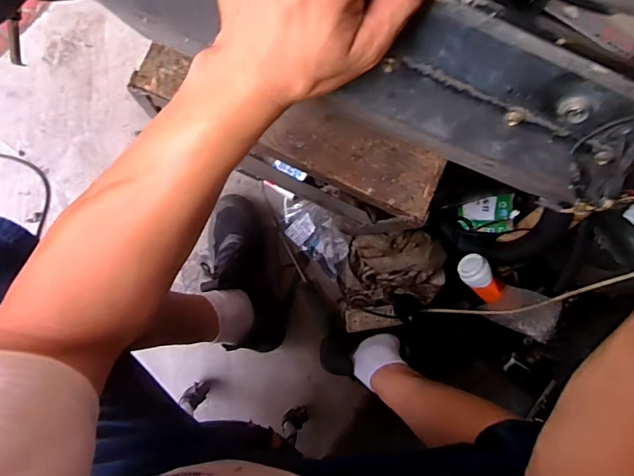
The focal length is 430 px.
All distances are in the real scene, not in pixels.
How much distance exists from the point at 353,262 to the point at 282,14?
664mm

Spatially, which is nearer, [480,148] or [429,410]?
[480,148]

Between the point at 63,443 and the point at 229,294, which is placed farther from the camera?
the point at 229,294

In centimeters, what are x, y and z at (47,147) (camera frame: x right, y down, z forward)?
(-47.6, -16.0, 76.0)

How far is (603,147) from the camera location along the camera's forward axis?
12.50 inches

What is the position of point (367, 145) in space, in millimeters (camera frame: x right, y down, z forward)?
(56, -103, 479)

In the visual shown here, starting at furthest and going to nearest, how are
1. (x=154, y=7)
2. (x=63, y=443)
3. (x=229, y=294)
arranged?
(x=229, y=294)
(x=154, y=7)
(x=63, y=443)

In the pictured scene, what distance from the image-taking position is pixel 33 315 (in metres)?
0.27

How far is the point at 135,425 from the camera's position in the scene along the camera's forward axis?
472 millimetres

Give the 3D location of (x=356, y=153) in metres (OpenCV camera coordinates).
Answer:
(0.044, -0.094, 0.480)

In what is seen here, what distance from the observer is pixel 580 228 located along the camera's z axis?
0.84 m

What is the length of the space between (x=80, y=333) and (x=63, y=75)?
2.181 ft

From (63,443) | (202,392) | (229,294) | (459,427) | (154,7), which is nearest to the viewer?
(63,443)

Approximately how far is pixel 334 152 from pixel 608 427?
1.142 feet

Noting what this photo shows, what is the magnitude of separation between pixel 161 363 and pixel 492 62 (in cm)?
75.1

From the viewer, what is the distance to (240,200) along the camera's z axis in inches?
31.07

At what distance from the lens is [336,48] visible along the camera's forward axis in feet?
0.77

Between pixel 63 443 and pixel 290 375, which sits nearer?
pixel 63 443

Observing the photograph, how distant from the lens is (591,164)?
1.074 feet

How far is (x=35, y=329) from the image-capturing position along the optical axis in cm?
26.3

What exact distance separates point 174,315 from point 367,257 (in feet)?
1.32

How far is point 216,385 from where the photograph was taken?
830 millimetres

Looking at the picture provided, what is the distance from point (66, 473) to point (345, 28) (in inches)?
11.22
